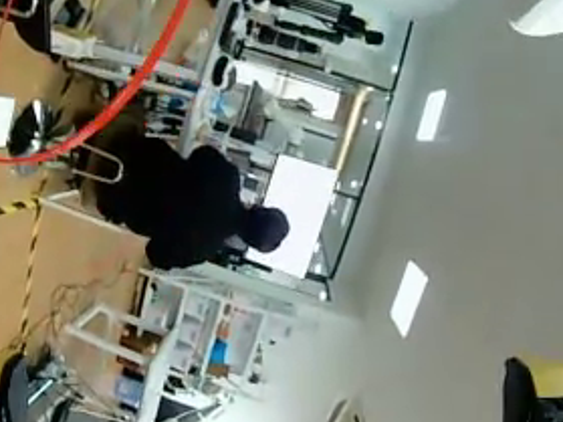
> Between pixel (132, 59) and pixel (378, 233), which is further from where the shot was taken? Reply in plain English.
Seen from the camera, of pixel (378, 233) and pixel (132, 59) the further one is pixel (378, 233).
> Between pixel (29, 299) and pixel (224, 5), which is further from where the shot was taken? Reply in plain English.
Ranking pixel (224, 5) and pixel (29, 299) by depth, the farther comes out as pixel (29, 299).
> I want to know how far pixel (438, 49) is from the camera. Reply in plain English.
The z-distance from the camera to pixel (438, 49) is 5.03 m.
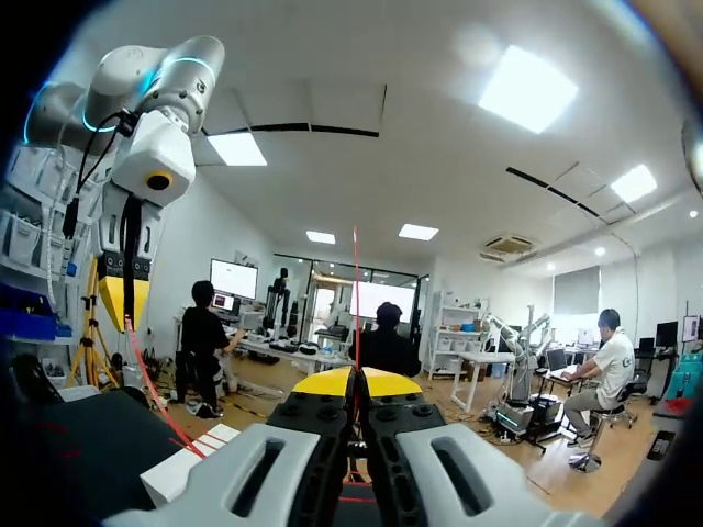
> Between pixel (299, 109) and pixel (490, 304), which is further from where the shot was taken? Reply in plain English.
Seen from the camera, of pixel (490, 304) and pixel (299, 109) the further one is pixel (490, 304).
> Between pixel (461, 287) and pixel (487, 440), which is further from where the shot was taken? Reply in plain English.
Ranking pixel (487, 440) and pixel (461, 287) by depth, the farther comes out as pixel (461, 287).
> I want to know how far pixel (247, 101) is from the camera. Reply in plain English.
The z-distance from the camera to pixel (247, 101) is 1.38 m.
